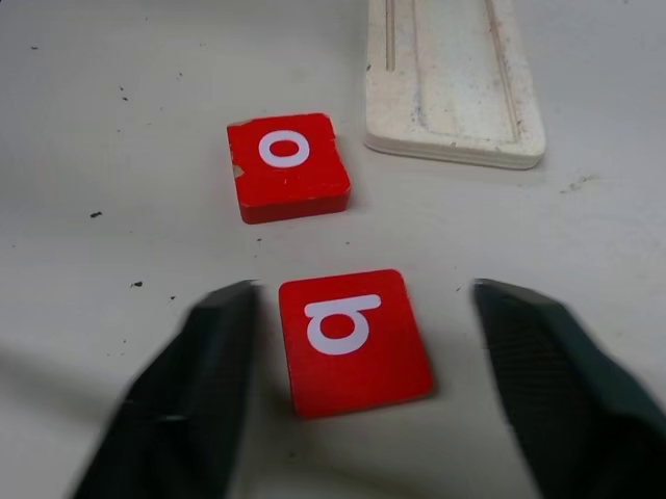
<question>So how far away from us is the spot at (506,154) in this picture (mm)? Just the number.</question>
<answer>125</answer>
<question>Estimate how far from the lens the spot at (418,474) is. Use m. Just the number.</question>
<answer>0.083</answer>
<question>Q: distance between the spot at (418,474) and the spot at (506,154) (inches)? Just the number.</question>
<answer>3.7</answer>
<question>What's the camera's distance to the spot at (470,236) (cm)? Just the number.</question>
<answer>11.3</answer>
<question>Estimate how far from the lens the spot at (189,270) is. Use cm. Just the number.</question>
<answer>10.2</answer>
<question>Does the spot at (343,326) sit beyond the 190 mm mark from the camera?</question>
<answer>no</answer>
